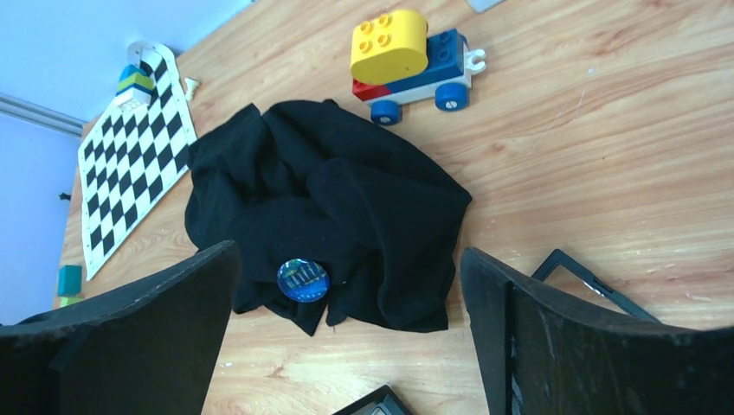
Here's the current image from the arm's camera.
The brooch at (302, 279) is at a depth of 30.7 cm.
Between the counter at (606, 147) and the surface at (292, 225), the one closer to the camera is the counter at (606, 147).
Between the surface at (102, 104) and the black garment at (346, 190), the lens is nearest to the black garment at (346, 190).
Comparing the surface at (528, 280) with the surface at (576, 43), the object at greater depth is the surface at (576, 43).
